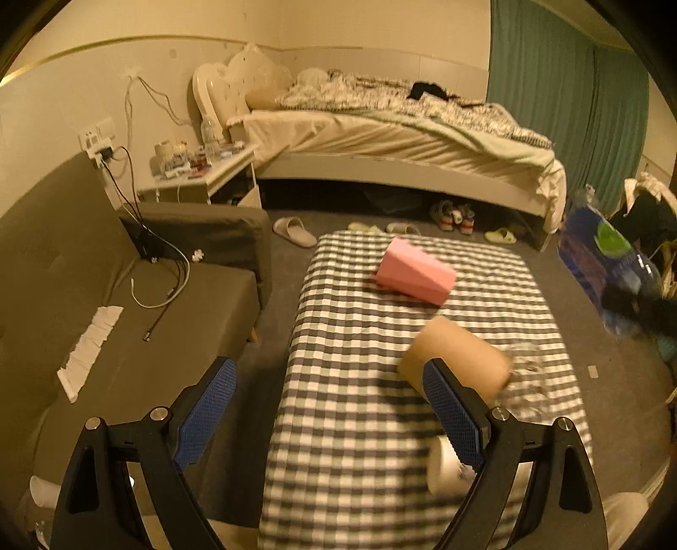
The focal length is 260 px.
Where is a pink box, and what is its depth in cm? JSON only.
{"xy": [407, 270], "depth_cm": 30.8}
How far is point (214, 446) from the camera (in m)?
0.60
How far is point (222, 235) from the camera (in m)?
0.66
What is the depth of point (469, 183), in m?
1.13
